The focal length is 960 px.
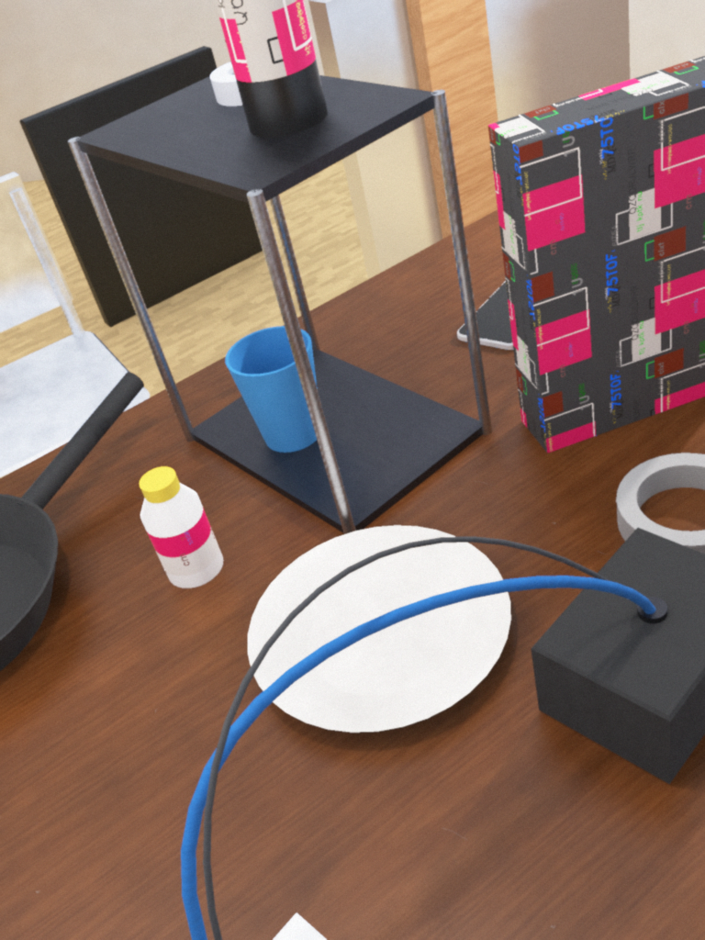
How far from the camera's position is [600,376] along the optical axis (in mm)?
817

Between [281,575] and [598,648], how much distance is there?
0.274 m

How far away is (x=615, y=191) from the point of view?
71.8 cm

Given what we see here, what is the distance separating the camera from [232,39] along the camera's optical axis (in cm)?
65.7

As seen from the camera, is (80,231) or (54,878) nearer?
(54,878)

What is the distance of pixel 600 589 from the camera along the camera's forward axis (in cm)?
55.2

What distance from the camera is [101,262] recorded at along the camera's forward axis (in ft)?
10.215

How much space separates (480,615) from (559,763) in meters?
0.128

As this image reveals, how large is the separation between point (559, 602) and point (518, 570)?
1.83 inches

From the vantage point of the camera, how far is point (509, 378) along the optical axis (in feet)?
3.112

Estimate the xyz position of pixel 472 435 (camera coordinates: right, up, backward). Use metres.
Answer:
(0.110, 0.032, -0.879)

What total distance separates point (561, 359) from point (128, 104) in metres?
2.536

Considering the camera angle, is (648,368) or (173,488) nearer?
(173,488)

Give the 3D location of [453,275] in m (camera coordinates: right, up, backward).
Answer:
(0.118, 0.229, -1.128)

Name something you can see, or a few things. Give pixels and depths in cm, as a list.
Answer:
- plate [394, 657]: 70.4 cm

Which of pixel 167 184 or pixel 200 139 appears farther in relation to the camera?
pixel 167 184

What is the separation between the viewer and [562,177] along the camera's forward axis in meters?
0.698

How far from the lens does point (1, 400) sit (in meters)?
2.077
